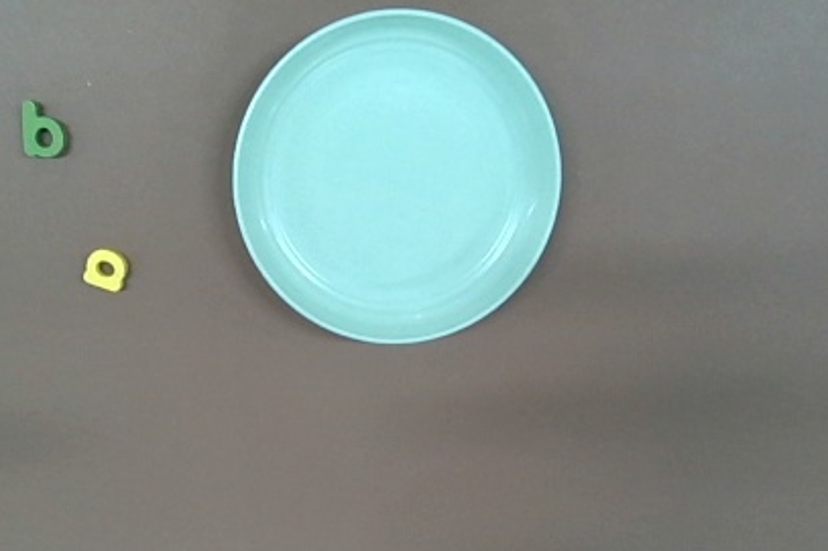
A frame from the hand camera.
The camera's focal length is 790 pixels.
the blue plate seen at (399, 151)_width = 20 cm
